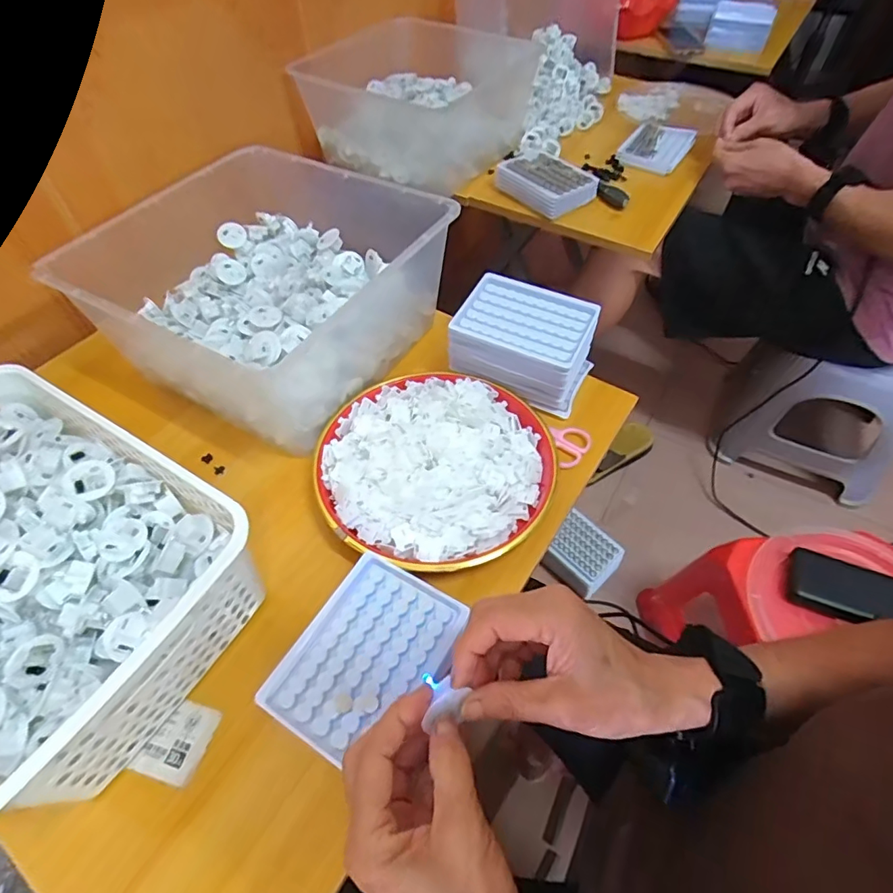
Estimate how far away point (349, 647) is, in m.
0.37
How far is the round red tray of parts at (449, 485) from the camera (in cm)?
47.8
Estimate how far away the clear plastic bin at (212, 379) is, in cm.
54.7
